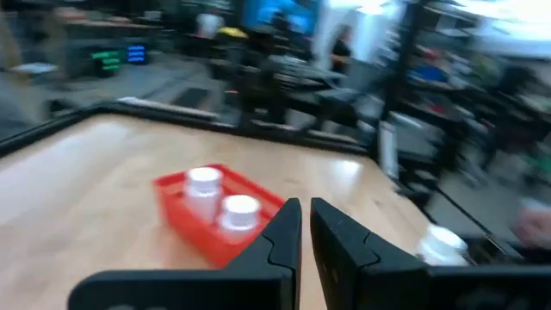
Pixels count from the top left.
In a straight line, how far is the bottle at 201,185 from the fingertips? [cm] Return JSON. Answer: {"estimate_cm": 26.0}
In a straight line, how far is the cap at 239,205 from the fingertips? [cm] Return JSON. Answer: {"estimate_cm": 21.4}
In a straight line, how far is the red basket at 219,245 from the fingertips? [cm] Return JSON. Answer: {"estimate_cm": 21.4}
